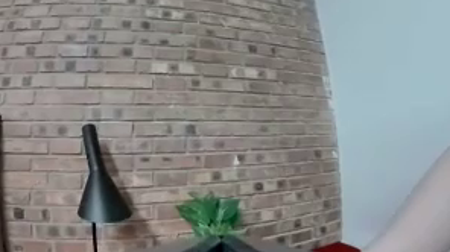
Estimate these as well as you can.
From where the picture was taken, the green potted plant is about 0.693 meters away.
